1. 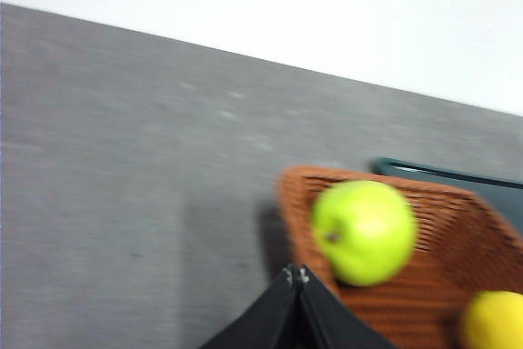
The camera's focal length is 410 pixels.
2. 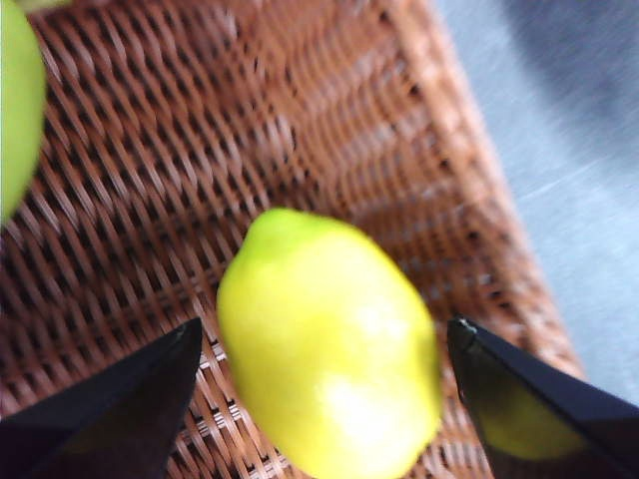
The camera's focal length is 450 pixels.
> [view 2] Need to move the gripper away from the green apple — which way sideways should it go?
right
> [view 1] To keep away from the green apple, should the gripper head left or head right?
left
